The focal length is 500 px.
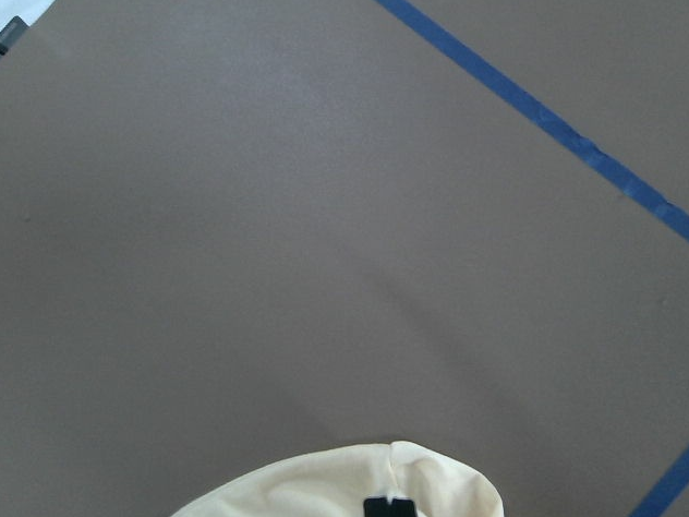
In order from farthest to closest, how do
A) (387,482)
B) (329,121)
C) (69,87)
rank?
(69,87), (329,121), (387,482)

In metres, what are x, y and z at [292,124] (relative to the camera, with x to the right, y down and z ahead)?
(-0.027, -0.070, 0.264)

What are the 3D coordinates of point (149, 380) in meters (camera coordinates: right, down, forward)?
(-0.099, 0.062, 0.258)

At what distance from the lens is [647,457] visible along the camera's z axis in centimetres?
22.6

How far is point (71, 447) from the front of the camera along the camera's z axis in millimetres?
259

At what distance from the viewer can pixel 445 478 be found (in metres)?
0.230

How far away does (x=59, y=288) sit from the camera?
0.888 ft

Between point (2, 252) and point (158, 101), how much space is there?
4.70 inches

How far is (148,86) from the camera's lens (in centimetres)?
27.7

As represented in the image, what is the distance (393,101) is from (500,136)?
0.057m

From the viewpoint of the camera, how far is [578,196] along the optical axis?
242mm

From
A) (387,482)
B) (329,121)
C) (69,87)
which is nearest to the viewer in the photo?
(387,482)

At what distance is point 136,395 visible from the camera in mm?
258

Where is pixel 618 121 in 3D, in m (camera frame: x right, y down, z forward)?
(0.133, -0.066, 0.243)

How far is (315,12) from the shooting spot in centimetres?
26.9

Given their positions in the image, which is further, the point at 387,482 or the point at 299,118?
the point at 299,118

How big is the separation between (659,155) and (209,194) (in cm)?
22.3

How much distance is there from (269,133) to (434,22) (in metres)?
0.103

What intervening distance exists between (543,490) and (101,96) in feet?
0.994

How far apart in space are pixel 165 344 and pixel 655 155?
0.850 ft

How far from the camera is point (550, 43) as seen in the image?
0.252 meters

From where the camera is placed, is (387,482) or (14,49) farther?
(14,49)

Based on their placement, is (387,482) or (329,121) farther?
(329,121)
